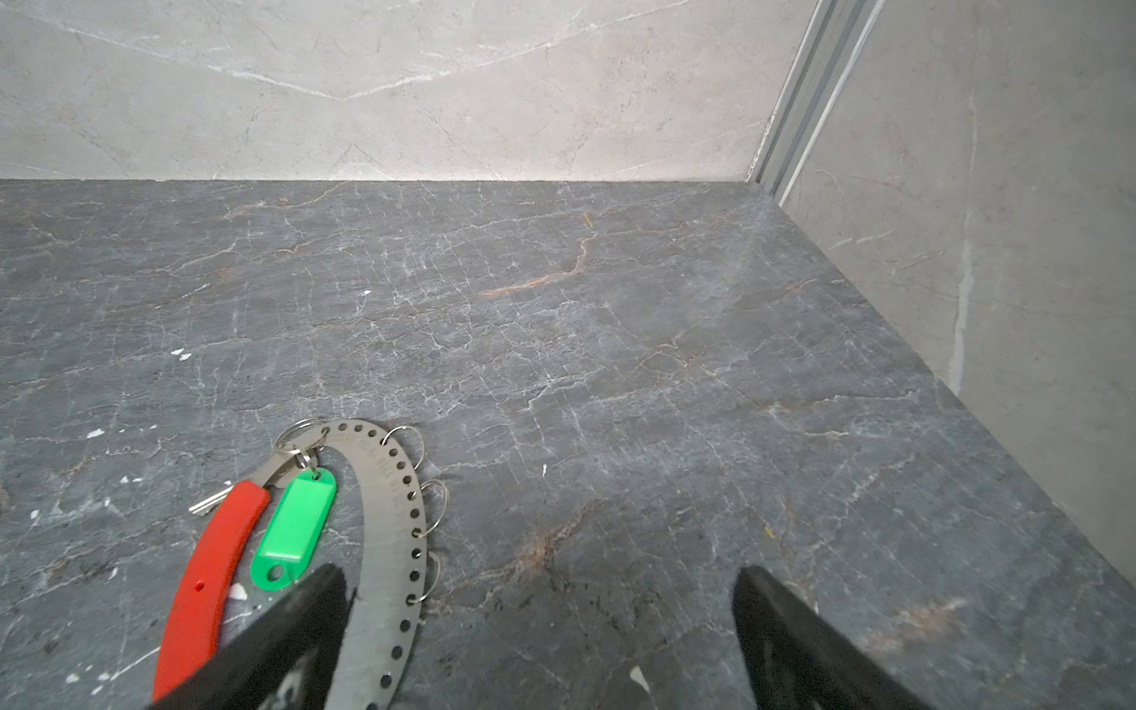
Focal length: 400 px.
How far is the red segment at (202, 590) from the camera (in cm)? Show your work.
Real size ≈ 2.0 cm
Edges: (180, 583), (226, 599)
Apparent size = √((226 − 180)² + (599 − 583)²) = 49 px
Depth = focal length × real size ÷ apparent size = 400 × 2.0 ÷ 49 = 16.3 cm
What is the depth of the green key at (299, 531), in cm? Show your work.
Real size ≈ 2.4 cm
Edges: (270, 518), (318, 540)
Apparent size = √((318 − 270)² + (540 − 518)²) = 53 px
Depth = focal length × real size ÷ apparent size = 400 × 2.4 ÷ 53 = 18.1 cm
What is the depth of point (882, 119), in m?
0.347
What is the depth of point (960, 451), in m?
0.221
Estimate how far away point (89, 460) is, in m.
0.194
